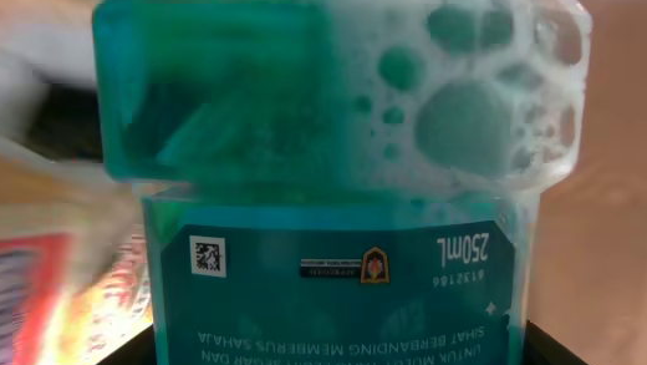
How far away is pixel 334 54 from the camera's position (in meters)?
0.061

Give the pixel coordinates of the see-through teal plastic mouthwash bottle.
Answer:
[337, 112]

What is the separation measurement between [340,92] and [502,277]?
0.129 ft

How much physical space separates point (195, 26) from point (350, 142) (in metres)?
0.030

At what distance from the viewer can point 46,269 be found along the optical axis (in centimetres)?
12.7

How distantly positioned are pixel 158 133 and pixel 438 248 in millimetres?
49

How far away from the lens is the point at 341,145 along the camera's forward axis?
63 millimetres

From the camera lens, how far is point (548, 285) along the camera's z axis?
0.384 metres

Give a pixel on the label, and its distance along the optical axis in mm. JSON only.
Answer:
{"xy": [337, 274], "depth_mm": 58}

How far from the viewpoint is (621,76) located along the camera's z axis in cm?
42.2

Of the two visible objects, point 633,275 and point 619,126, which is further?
point 633,275

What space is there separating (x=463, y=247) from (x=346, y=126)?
26mm

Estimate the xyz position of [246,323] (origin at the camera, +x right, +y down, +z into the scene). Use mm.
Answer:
(-11, 21, 60)

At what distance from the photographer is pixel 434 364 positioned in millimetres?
61

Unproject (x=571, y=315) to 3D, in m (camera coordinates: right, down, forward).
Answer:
(0.273, 0.147, 0.432)

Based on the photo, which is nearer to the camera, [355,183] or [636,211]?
[355,183]

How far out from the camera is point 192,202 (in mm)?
61

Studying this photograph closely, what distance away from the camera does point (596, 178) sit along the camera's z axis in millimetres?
417

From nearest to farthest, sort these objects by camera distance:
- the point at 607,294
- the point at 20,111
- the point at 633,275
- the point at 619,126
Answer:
1. the point at 20,111
2. the point at 619,126
3. the point at 607,294
4. the point at 633,275
